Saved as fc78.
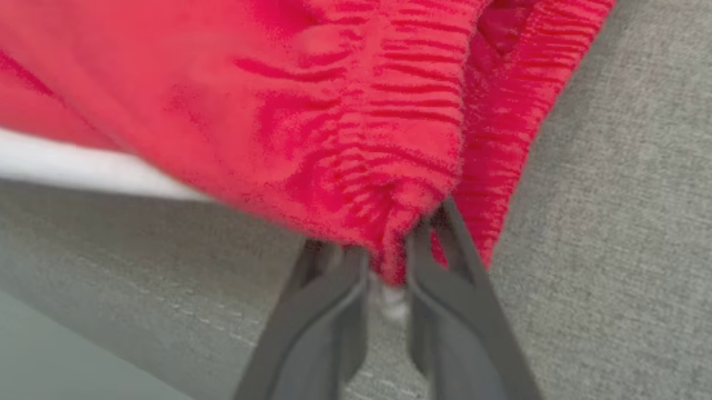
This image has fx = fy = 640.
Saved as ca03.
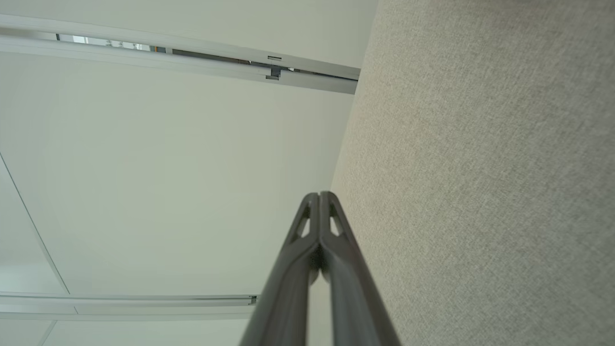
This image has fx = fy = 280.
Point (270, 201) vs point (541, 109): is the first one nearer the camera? no
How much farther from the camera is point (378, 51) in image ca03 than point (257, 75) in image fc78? 0.23 m
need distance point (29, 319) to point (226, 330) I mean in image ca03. 0.89 m
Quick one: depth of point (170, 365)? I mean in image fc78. 0.21 m
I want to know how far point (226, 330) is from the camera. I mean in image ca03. 1.22 m
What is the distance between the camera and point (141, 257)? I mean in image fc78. 0.20 m
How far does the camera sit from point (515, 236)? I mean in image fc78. 0.16 m
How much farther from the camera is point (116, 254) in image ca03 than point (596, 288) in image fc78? 0.92 m
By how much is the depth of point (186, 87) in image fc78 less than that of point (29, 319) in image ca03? 1.04 m
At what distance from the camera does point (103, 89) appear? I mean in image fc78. 0.14 m
